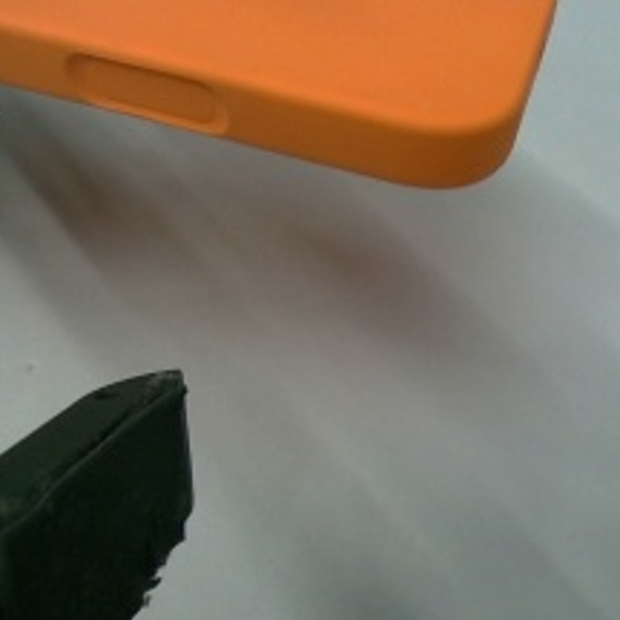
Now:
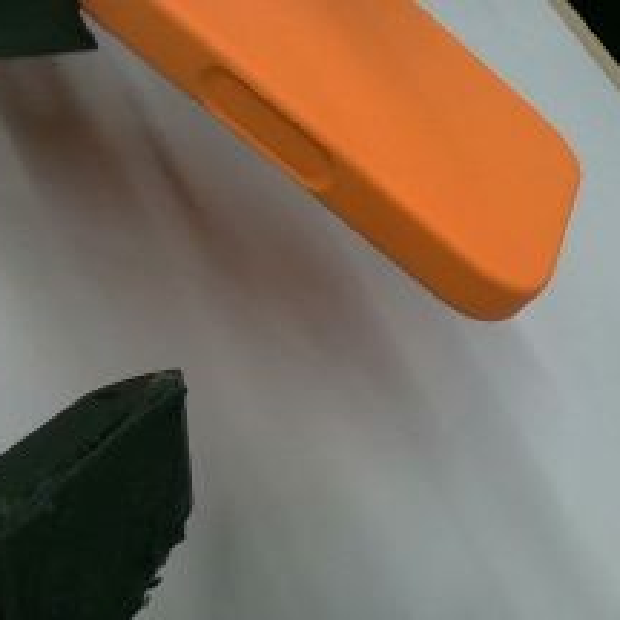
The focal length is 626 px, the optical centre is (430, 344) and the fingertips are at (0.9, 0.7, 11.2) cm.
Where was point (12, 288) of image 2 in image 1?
[90, 367]
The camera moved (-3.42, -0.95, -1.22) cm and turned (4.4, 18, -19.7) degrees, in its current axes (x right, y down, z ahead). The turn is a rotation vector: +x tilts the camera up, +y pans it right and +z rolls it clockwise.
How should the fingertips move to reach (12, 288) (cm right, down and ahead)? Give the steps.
Same point in image 1: (90, 367)
Lens distortion: small
With the camera's turn undone = (90, 367) rotated by (-4.4, -18, 19.7) degrees = (-217, 240)
Shift in x = -217 - 12 = -229 px
Pixels from centre = -217 - 430 = -647 px
Depth = (focal length * move right - pixels from centre * move ahead) / shift = (626 * (-3.42) - (-647) * (-1.22)) / (-229) = (-2140.92 - 789.34) / (-229) = -2930.26 / (-229) = 12.8 cm
Right of the camera = (x - centre x) * depth / focal length = (12 - 430) * 12.8 / 626 = -8.5 cm
Down from the camera = (y - centre y) * depth / focal length = (288 - 344) * 12.8 / 626 = -1.1 cm
Offset = (right, down, depth) - fingertips = (-8.5, -1.1, 12.8) - (0.9, 0.7, 11.2) = (-9.4, -1.8, 1.6) cm
Would closing now pinch that exact spot? no
